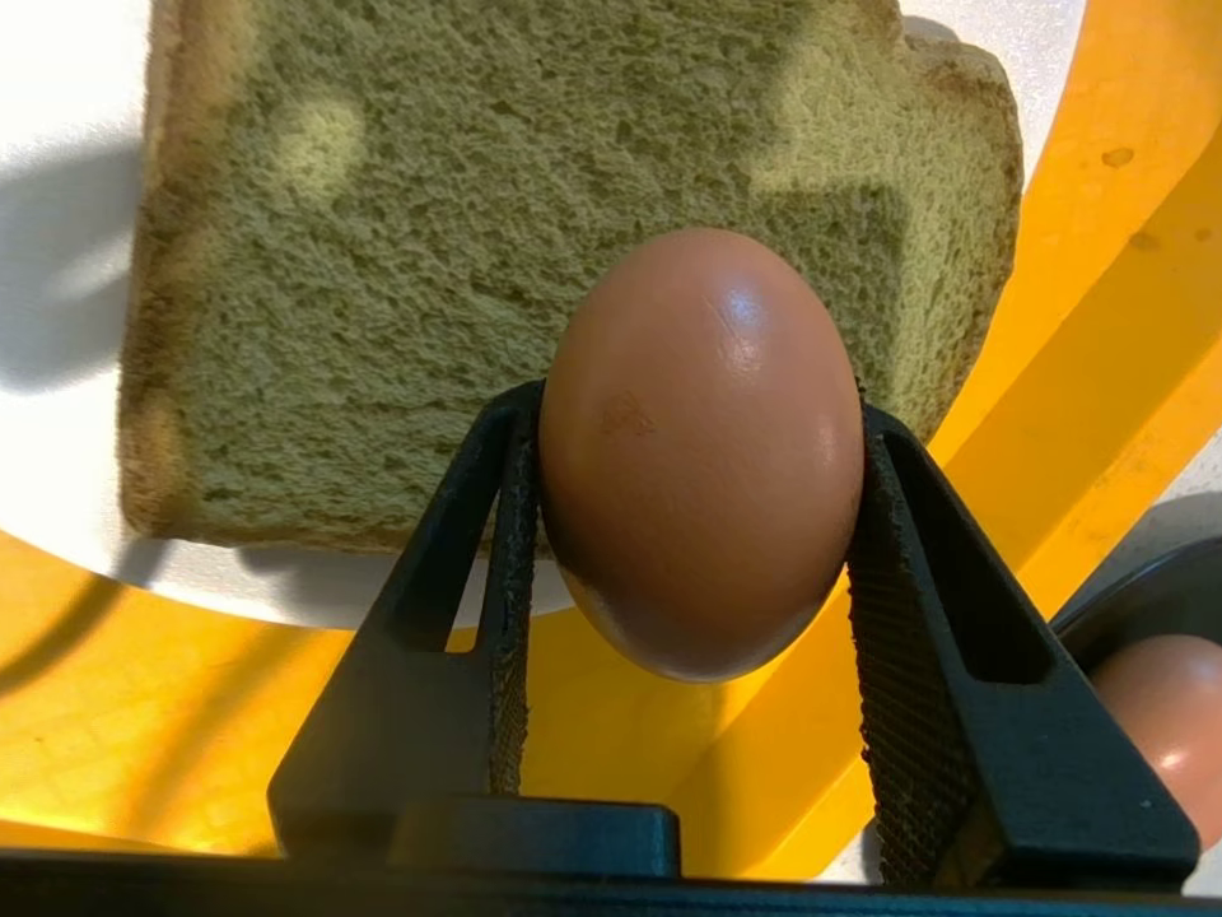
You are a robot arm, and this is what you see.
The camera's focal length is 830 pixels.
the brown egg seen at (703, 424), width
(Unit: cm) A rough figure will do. 4 cm.
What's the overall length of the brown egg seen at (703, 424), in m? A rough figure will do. 0.06 m.
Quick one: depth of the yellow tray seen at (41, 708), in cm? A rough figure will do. 15 cm.
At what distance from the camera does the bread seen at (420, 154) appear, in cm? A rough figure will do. 11 cm.
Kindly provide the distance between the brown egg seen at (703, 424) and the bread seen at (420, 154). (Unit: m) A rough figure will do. 0.05 m.
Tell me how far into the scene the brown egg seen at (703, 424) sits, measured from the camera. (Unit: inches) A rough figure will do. 4 in.
